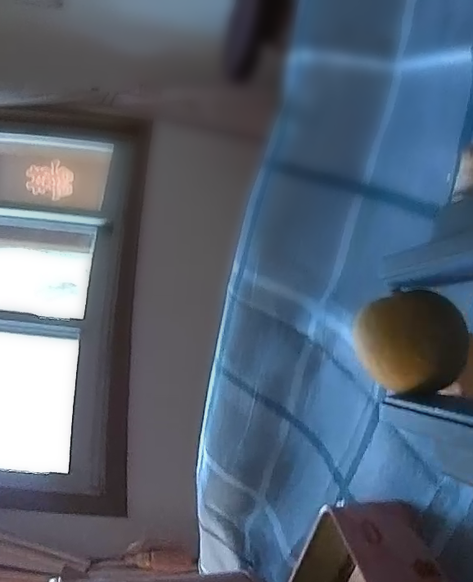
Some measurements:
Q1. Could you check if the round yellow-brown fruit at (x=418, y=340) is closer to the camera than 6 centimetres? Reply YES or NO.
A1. NO

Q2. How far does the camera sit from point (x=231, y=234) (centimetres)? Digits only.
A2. 199.2

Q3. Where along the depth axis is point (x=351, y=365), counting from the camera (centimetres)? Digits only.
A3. 35.7

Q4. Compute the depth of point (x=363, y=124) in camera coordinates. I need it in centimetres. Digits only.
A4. 37.5

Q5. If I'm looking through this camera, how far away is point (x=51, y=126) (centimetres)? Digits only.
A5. 225.0

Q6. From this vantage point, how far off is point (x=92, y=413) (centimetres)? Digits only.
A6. 139.1

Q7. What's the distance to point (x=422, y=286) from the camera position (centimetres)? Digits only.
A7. 11.1

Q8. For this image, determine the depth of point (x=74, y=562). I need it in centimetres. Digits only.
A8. 95.4

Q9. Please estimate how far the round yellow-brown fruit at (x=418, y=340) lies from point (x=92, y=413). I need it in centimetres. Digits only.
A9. 141.1

